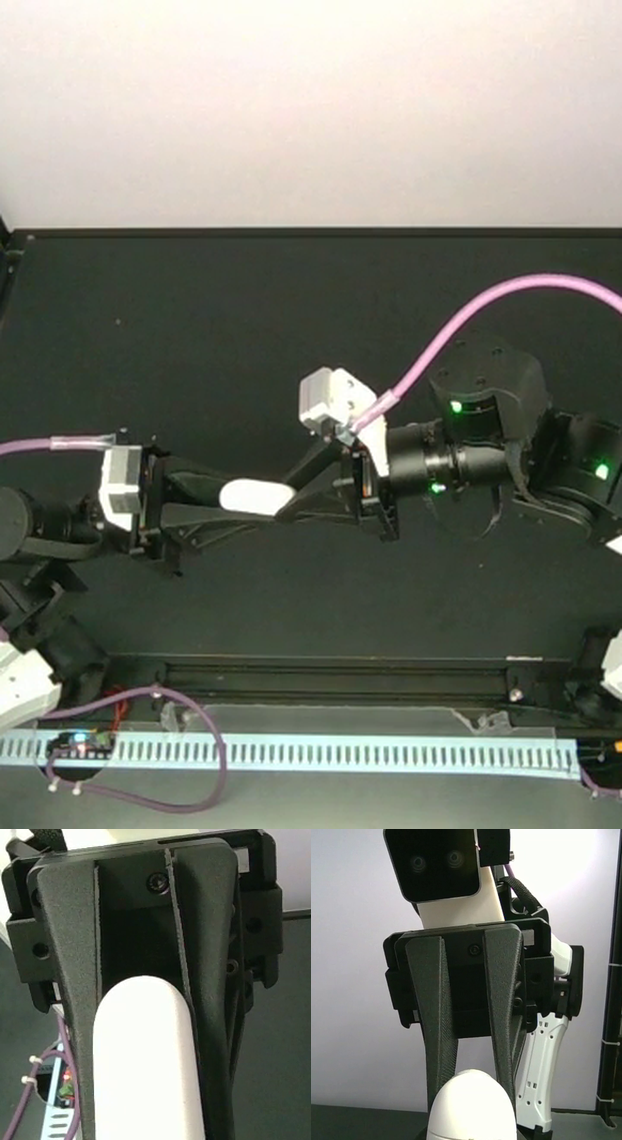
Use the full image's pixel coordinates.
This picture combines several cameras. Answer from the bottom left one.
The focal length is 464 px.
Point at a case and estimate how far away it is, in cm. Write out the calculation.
Position in the image: (148, 1091)
Edge pixels: (94, 1085), (198, 1082)
Apparent size = √((198 − 94)² + (1085 − 1082)²) = 104 px
Physical size ≈ 2.4 cm
Depth = focal length × physical size ÷ apparent size = 464 × 2.4 ÷ 104 = 10.7 cm
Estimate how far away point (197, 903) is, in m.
0.138
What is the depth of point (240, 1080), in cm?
51.6
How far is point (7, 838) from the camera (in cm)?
34.2
